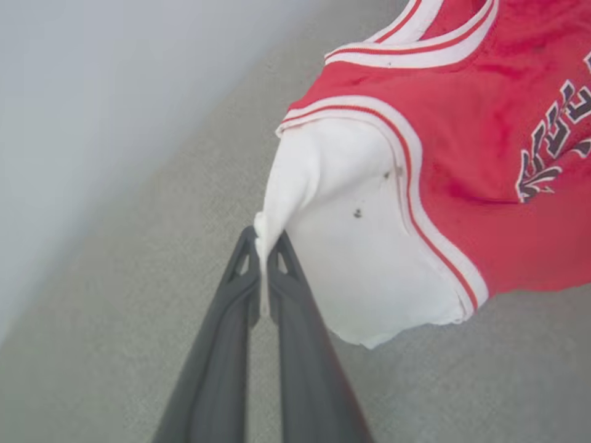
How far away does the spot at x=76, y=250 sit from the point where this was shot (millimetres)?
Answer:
Maybe 325 mm.
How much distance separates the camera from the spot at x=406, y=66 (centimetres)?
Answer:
19.9 cm.
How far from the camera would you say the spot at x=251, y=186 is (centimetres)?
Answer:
Around 28.4 cm.
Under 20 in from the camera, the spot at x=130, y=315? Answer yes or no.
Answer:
Yes.
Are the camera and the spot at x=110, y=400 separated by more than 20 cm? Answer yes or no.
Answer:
Yes.
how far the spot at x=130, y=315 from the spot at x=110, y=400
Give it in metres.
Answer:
It's about 0.069 m.
